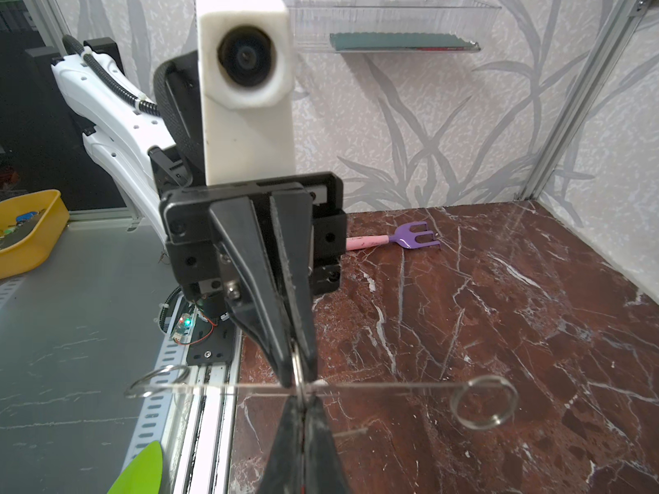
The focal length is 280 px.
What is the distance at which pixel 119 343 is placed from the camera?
1.395ft

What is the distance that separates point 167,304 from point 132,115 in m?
0.324

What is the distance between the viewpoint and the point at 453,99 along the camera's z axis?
2.105 feet

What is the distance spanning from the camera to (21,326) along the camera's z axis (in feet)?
1.430

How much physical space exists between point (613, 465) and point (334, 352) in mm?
342

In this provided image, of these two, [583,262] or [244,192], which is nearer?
[244,192]

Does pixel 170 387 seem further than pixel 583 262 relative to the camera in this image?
No

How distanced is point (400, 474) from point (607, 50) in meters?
0.799

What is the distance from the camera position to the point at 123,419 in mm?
349

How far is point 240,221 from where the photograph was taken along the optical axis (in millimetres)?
123

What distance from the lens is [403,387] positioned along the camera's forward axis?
0.408m

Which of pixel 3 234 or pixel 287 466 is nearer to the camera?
pixel 287 466

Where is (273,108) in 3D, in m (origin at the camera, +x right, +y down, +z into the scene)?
(-0.029, -0.064, 0.136)

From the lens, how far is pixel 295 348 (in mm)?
97

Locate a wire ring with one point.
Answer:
[482, 401]

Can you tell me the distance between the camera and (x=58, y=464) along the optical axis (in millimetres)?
308

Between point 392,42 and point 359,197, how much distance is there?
34.2 centimetres

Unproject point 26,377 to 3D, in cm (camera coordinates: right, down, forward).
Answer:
(-46.5, 18.8, 37.6)
